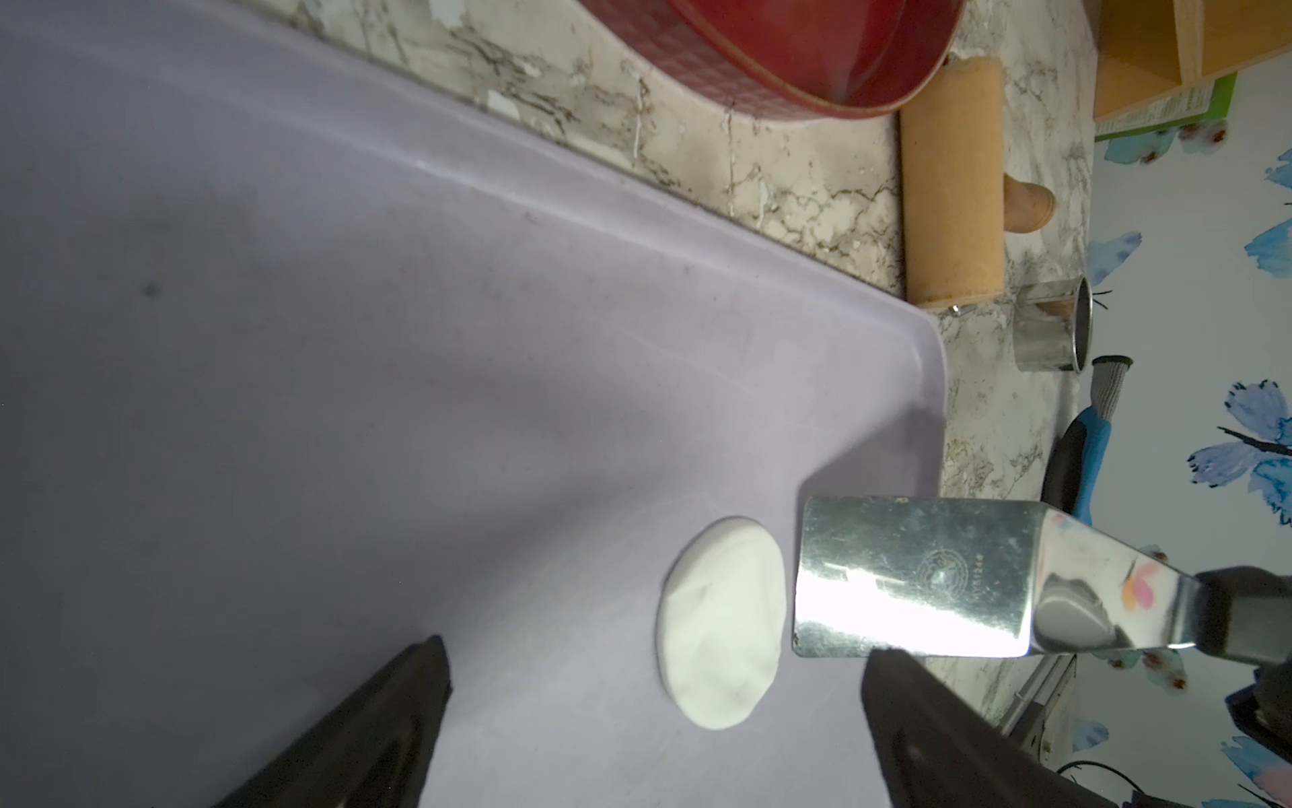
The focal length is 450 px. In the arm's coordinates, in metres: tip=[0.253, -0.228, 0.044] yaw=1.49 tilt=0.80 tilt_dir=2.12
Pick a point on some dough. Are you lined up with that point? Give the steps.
Dough: pixel (720, 627)
Where the gripper would land if lowered vertically: (576, 614)
Offset right in the image ≈ 0.055 m
Offset up in the image ≈ -0.020 m
Image right, in the arm's axes = (cos(yaw), sin(yaw)) = (cos(1.49), sin(1.49)) = (0.081, 0.997)
Image up, in the arm's axes = (-sin(yaw), cos(yaw)) = (-0.997, 0.081)
Move = offset right × image right + offset up × image up = 0.055 × (0.081, 0.997) + (-0.020) × (-0.997, 0.081) = (0.024, 0.053) m
Target = tip + move = (0.253, -0.228) + (0.024, 0.053) = (0.277, -0.175) m
Distance to move = √(0.024² + 0.053²) = 0.058 m
Lined up (within 0.02 m)? 0.058 ≥ 0.02, so no
